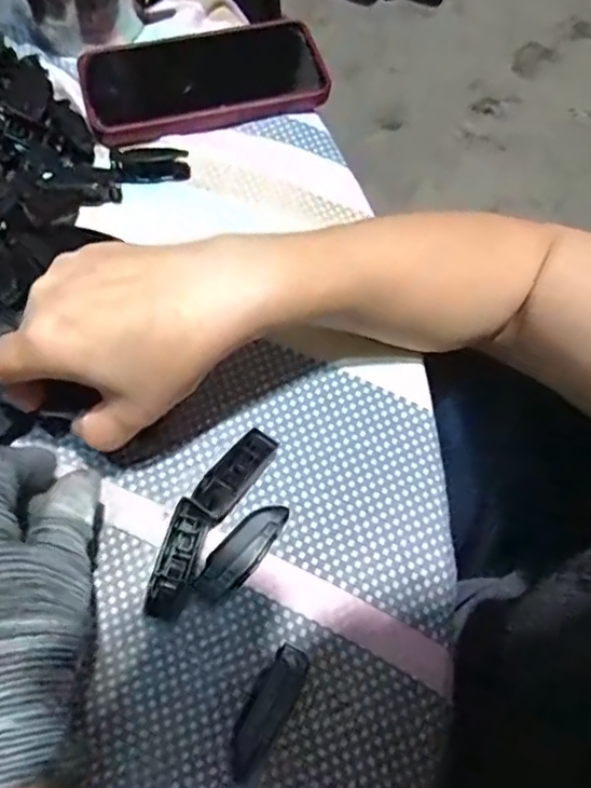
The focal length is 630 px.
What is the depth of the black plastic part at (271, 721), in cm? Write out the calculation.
Edge pixels: (301, 650), (234, 787)
True size ≈ 6.8 cm
Size in the image = √((301 − 234)² + (787 − 650)²) = 153 px
Depth = focal length × true size / size in the image = 630 × 6.8 / 153 = 28.0 cm
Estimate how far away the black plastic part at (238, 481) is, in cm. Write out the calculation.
Edge pixels: (266, 435), (203, 512)
True size ≈ 5.1 cm
Size in the image = √((266 − 203)² + (512 − 435)²) = 99 px
Depth = focal length × true size / size in the image = 630 × 5.1 / 99 = 32.5 cm
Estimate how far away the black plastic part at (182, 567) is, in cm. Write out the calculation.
Edge pixels: (197, 505), (159, 619)
True size ≈ 5.7 cm
Size in the image = √((197 − 159)² + (619 − 505)²) = 120 px
Depth = focal length × true size / size in the image = 630 × 5.7 / 120 = 29.9 cm
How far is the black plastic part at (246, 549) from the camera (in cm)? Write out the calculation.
Edge pixels: (282, 506), (200, 599)
True size ≈ 5.9 cm
Size in the image = √((282 − 200)² + (599 − 506)²) = 124 px
Depth = focal length × true size / size in the image = 630 × 5.9 / 124 = 30.0 cm
